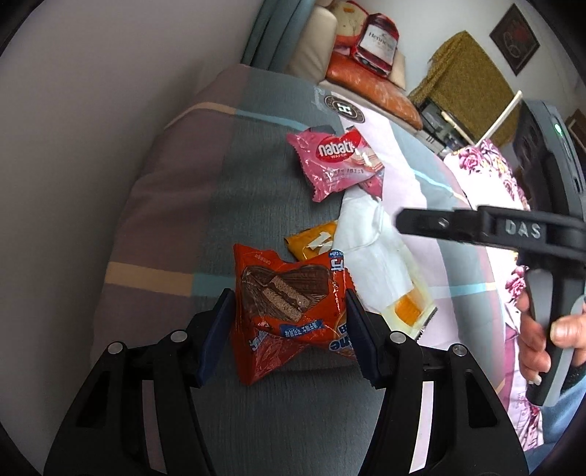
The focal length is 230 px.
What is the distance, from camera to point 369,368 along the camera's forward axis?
65mm

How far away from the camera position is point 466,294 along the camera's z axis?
24.4 centimetres

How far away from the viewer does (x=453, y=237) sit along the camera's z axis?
11.8 cm

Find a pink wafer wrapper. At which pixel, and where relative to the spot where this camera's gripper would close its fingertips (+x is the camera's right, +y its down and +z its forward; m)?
(337, 161), offset (0.046, -0.105, 0.062)

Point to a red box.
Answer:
(377, 42)

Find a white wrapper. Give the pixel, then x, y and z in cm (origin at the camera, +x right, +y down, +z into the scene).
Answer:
(373, 252), at (6.9, 1.1, 17.1)

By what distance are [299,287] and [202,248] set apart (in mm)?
77

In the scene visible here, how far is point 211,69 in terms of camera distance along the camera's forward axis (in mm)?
406

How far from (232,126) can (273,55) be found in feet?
2.73

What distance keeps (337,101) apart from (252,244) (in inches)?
13.41

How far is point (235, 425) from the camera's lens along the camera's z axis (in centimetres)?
10.0

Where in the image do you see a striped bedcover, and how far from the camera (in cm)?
(165,220), 14.5 cm

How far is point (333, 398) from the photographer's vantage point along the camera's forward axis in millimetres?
127

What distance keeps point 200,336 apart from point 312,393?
0.10m

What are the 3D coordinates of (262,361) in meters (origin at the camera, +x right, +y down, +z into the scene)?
(-0.012, 0.061, 0.100)

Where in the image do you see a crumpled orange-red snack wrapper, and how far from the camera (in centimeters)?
(289,311), 10.1 centimeters

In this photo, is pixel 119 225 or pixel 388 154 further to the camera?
pixel 388 154

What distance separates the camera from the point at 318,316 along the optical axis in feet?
0.33

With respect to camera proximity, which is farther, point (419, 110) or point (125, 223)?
point (419, 110)

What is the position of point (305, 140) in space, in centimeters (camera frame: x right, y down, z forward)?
(1.8, -9.0, 19.3)

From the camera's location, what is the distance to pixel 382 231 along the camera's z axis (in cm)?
18.4

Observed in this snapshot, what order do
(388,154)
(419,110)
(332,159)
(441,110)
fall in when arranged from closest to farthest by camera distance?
(332,159) < (388,154) < (441,110) < (419,110)

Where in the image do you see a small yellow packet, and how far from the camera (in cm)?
(311, 240), 16.8 cm
